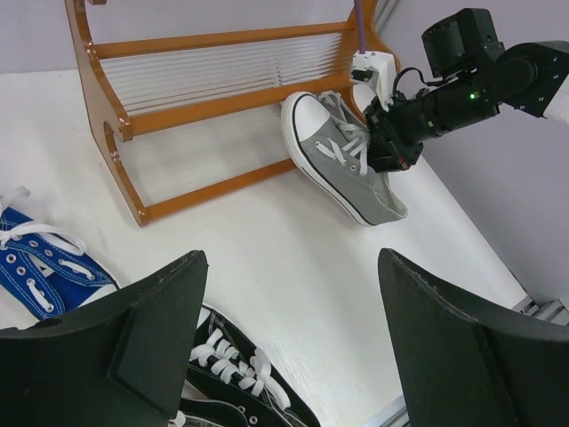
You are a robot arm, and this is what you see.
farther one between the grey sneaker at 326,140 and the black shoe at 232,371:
grey sneaker
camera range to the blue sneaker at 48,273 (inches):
15.0
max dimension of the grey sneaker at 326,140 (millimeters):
220
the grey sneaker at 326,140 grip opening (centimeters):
9.9
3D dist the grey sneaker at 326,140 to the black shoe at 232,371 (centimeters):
32.8
